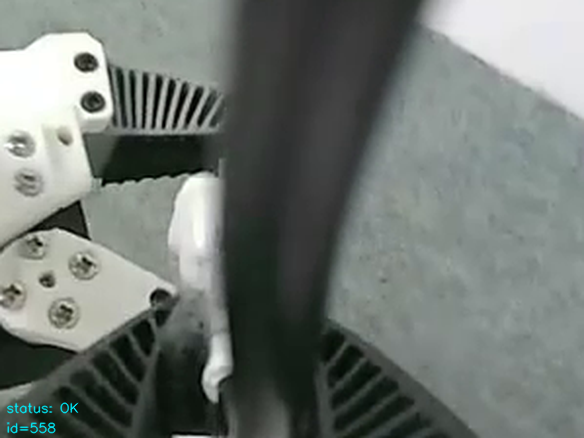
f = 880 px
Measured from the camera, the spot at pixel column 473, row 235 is 0.476 m away.
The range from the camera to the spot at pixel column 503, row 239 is 0.479 m.
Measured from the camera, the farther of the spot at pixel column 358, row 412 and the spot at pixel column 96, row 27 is the spot at pixel column 96, row 27.
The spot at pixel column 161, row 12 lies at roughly 0.538 m from the camera.
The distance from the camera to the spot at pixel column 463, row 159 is 0.504 m.
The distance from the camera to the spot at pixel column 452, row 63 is 0.549 m.
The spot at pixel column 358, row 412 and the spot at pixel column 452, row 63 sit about 0.469 m from each other.
